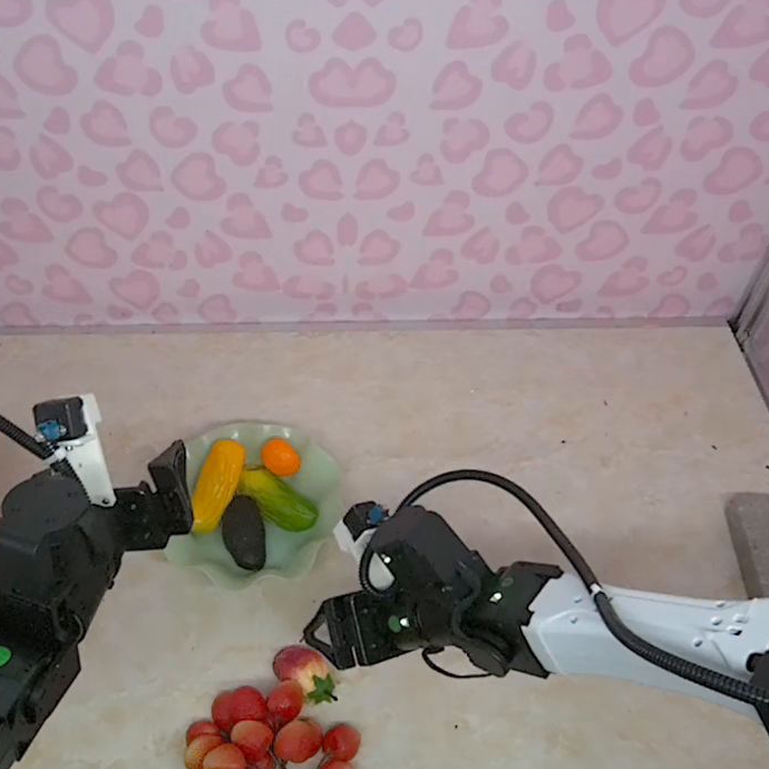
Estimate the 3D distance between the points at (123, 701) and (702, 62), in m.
0.970
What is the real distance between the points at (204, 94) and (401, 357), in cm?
45.2
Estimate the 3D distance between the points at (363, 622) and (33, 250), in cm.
71.4
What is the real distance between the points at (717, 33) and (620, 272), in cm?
35.0
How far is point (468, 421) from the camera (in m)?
1.127
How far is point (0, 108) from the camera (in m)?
0.997
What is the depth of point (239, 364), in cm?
119.4
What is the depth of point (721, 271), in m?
1.205
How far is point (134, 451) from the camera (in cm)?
110.2
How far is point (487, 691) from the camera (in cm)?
89.1
